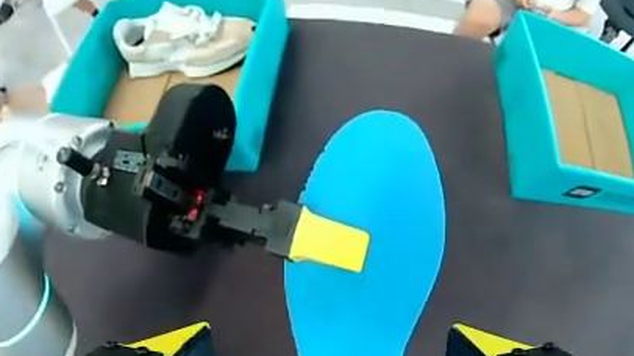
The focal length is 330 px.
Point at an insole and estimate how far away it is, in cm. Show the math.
Pixel: (364, 295)
Opposite edges: (284, 274), (424, 307)
Size in the image = √((424 - 284)² + (307 - 274)²) = 144 px
Real size ≈ 8.0 cm
Depth = focal length × real size / size in the image = 330 × 8.0 / 144 = 18.3 cm
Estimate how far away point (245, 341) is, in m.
0.438
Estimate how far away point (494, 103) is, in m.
0.523
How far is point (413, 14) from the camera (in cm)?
154.1
